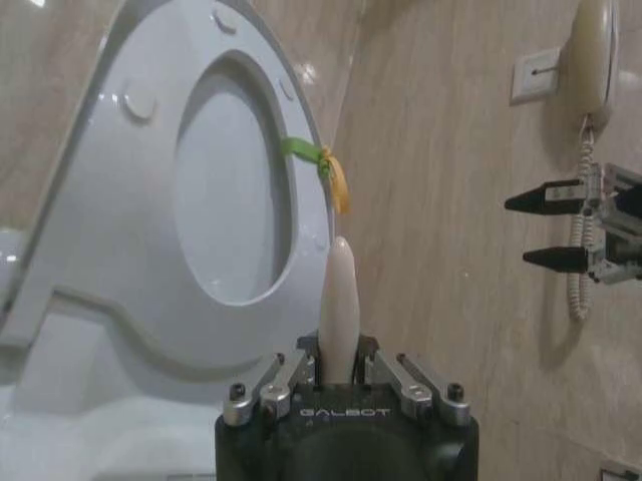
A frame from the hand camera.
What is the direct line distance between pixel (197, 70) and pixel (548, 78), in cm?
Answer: 75 cm
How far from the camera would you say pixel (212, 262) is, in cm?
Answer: 48 cm
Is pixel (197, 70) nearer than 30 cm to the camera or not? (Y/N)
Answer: N
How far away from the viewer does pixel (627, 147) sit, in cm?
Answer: 61 cm
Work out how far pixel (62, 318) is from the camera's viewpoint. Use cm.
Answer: 31 cm
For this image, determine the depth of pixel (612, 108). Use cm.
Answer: 63 cm
